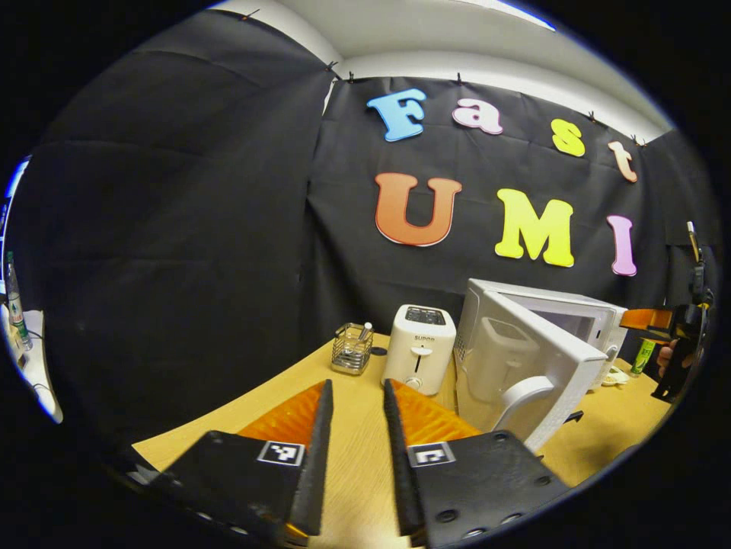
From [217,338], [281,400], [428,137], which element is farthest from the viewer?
[428,137]

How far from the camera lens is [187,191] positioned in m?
0.478

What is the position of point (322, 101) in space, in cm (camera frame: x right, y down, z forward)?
(-17.9, -81.4, 75.4)

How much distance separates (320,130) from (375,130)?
0.723 ft

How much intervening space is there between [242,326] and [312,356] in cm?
31.6

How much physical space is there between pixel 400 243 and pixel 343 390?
0.565m

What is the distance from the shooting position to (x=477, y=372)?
0.311 metres

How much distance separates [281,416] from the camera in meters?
0.091

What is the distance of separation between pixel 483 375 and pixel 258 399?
330 millimetres

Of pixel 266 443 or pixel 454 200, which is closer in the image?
pixel 266 443

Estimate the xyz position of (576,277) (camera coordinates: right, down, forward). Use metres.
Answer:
(0.783, 0.008, 0.653)

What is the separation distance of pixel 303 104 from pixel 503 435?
106.2 cm

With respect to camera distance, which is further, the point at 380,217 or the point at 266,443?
the point at 380,217

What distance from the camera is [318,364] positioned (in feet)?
1.523

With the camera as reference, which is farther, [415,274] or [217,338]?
[415,274]

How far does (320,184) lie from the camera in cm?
81.6

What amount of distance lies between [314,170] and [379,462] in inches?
37.11

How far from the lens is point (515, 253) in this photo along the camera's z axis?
0.727m

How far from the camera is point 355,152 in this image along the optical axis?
82.0 cm

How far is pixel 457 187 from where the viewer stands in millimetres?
767

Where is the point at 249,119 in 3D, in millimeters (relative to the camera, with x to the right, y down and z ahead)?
(-365, -556, 554)

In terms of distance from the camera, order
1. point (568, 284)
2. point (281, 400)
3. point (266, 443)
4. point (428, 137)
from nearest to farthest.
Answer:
point (266, 443), point (281, 400), point (568, 284), point (428, 137)

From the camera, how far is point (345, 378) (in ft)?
1.408
